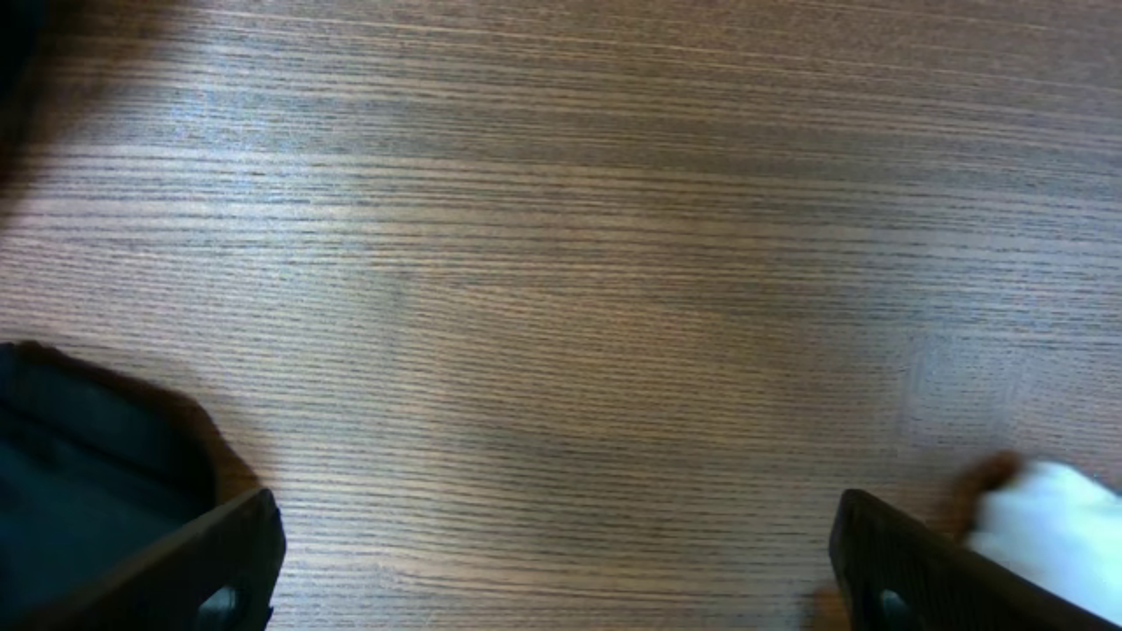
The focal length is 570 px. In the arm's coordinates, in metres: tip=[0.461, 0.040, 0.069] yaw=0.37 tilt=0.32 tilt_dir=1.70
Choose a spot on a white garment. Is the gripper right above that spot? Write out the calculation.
White garment: at (1049, 519)
Going straight down, the gripper lands at: (541, 389)
Error right in the picture ~ 0.177 m
Error up in the picture ~ -0.048 m
Picture right, in the arm's axes = (cos(yaw), sin(yaw)) = (cos(0.37), sin(0.37)) = (0.932, 0.362)
Picture up, in the arm's axes = (-sin(yaw), cos(yaw)) = (-0.362, 0.932)
Move = error right * picture right + error up * picture up = 0.177 * (0.932, 0.362) + (-0.048) * (-0.362, 0.932) = (0.182, 0.019) m
Target = tip + move = (0.461, 0.040) + (0.182, 0.019) = (0.643, 0.059) m
Distance to move = sqrt(0.182**2 + 0.019**2) = 0.183 m
Lined up (within 0.02 m)? 0.183 >= 0.02, so no
